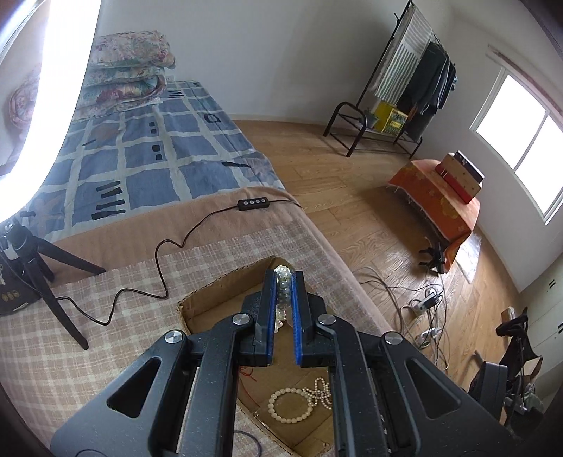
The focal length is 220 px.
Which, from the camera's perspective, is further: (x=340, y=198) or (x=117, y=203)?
(x=340, y=198)

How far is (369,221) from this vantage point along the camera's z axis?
1145 millimetres

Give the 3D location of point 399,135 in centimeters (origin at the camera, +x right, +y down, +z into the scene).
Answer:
(138.6, -102.4, 214.8)

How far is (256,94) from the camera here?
139.3cm

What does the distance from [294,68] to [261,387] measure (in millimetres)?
1783

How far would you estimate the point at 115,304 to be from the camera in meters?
0.231

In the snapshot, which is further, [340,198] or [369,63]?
[369,63]

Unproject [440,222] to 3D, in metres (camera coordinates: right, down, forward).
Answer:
(1.084, 0.006, 1.201)

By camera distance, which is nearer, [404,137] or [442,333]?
[442,333]

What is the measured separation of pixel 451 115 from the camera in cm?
195.5

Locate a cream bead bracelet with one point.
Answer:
(290,404)

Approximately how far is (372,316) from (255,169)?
1.483ft

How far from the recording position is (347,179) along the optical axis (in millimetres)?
1384

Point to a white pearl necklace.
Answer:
(283, 292)

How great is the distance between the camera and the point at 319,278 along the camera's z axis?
379mm

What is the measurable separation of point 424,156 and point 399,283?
7.950ft

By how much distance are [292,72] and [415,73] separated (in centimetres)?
114.5

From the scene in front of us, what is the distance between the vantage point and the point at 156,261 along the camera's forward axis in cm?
30.1

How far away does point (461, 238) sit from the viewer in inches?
42.42
